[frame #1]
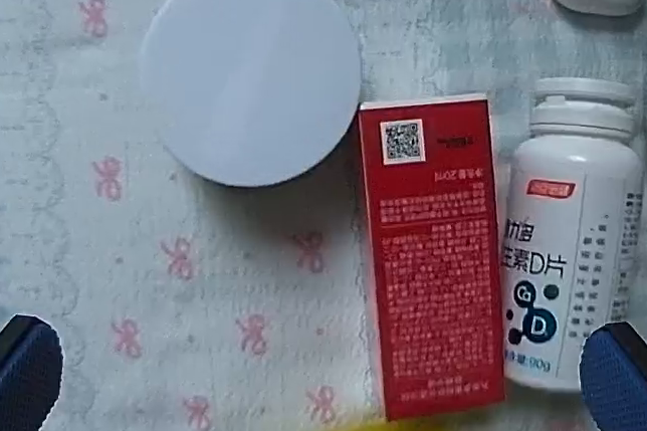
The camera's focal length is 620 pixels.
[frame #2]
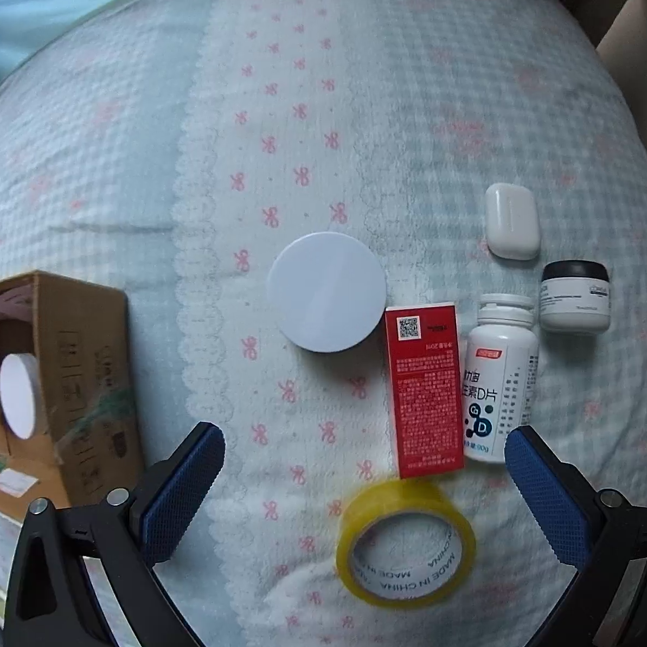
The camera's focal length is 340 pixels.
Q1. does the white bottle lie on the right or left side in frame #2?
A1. Right.

